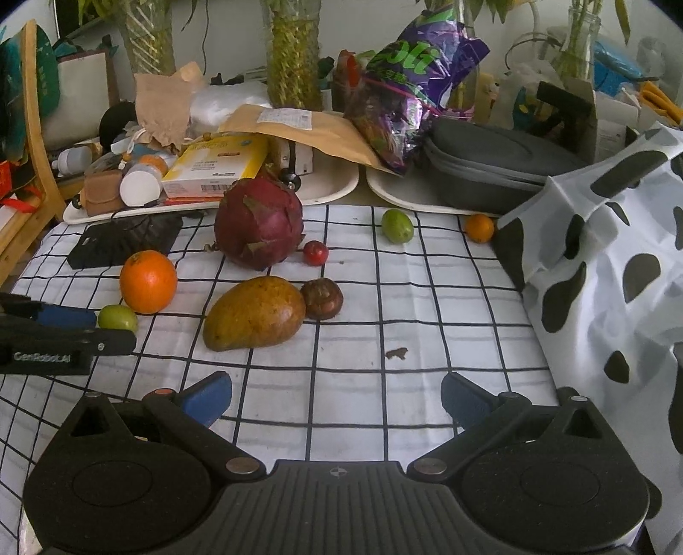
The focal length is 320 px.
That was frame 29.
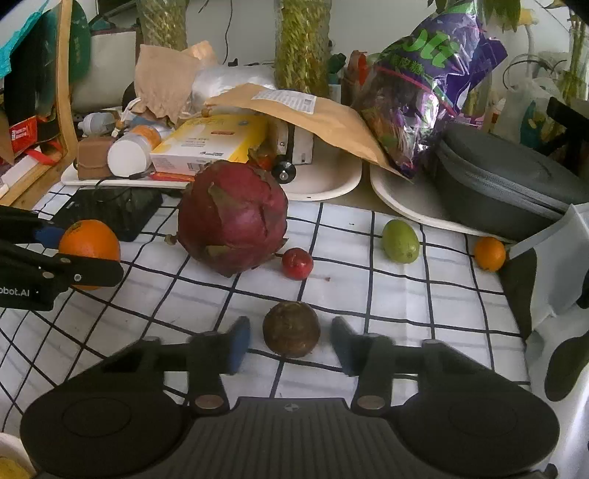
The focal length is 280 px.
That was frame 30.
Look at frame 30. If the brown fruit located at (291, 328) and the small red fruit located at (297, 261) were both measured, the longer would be the brown fruit.
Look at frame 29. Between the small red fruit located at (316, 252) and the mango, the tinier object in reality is the small red fruit.
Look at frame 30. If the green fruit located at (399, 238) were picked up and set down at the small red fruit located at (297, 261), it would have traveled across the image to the left.
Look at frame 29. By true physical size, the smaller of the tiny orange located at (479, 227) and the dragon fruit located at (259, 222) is the tiny orange.
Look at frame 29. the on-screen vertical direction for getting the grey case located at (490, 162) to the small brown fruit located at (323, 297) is down
